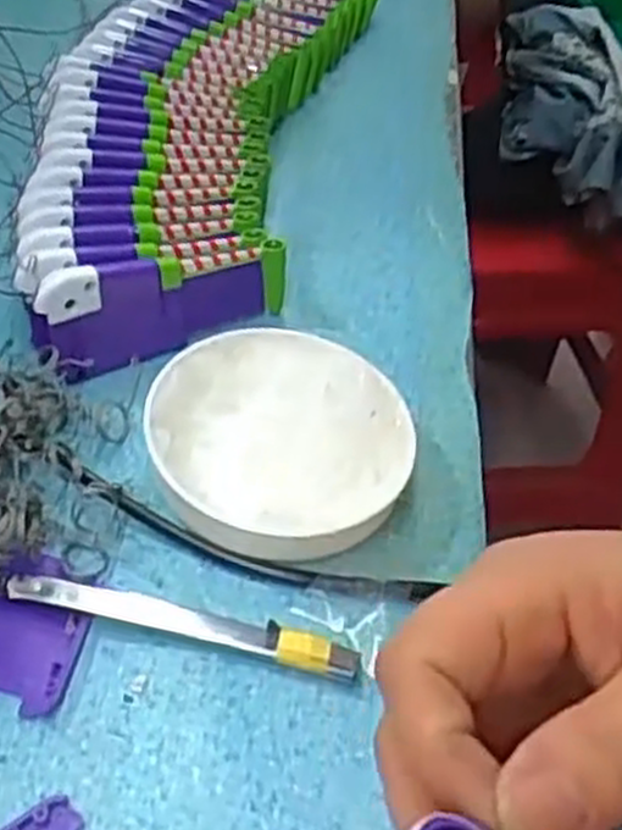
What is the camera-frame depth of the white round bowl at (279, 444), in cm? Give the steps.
Opposite edges: (145, 444), (416, 444)
True span parallel to the image plane: about 11.2 cm
Span in the image = 416 - 145 = 271 px
Focal length: about 960 px
Distance from the camera = focal length * true span / span in the image = 960 * 11.2 / 271 = 39.7 cm
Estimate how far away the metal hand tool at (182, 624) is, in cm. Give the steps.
Opposite edges: (9, 578), (360, 665)
True span parallel to the image plane: about 13.0 cm
Span in the image = sqrt((360 - 9)^2 + (665 - 578)^2) = 362 px
Distance from the camera = focal length * true span / span in the image = 960 * 13.0 / 362 = 34.5 cm
